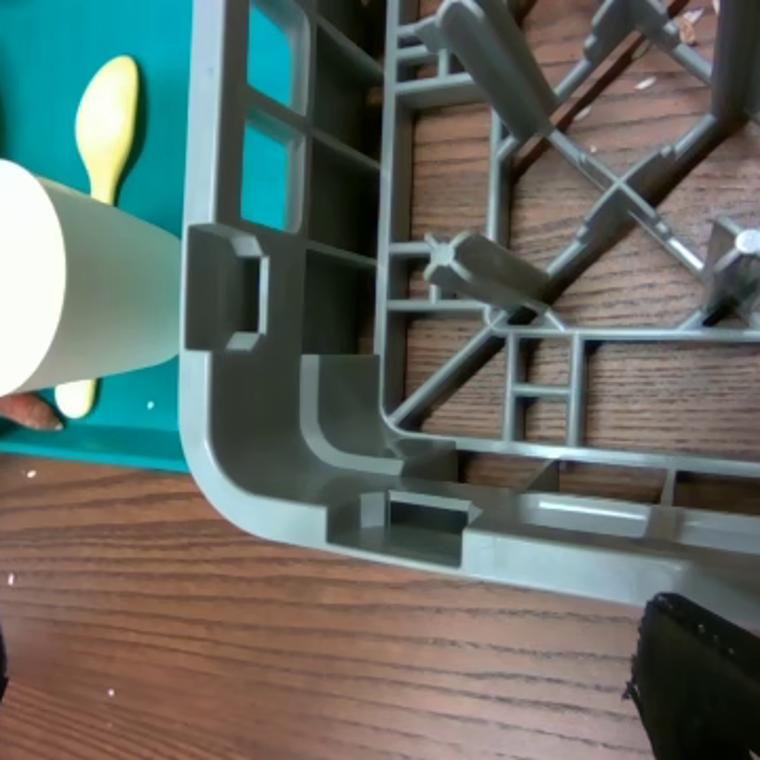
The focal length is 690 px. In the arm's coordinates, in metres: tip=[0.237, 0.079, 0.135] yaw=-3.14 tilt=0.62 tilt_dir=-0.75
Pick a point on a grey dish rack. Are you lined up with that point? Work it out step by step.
Grey dish rack: at (324, 442)
Where the gripper would land if lowered straight down: (429, 546)
Error right in the picture: about -0.043 m
Error up in the picture: about 0.015 m
Picture right, in the arm's axes = (cos(yaw), sin(yaw)) = (cos(-3.14), sin(-3.14)) = (-1.000, -0.002)
Picture up, in the arm's axes = (-sin(yaw), cos(yaw)) = (0.002, -1.000)
Move = error right * picture right + error up * picture up = -0.043 * (-1.000, -0.002) + 0.015 * (0.002, -1.000) = (0.043, -0.015) m
Target = tip + move = (0.237, 0.079) + (0.043, -0.015) = (0.280, 0.064) m
Length of the move = sqrt(0.043^2 + (-0.015)^2) = 0.046 m
Lined up (within 0.02 m)? 0.046 >= 0.02, so no
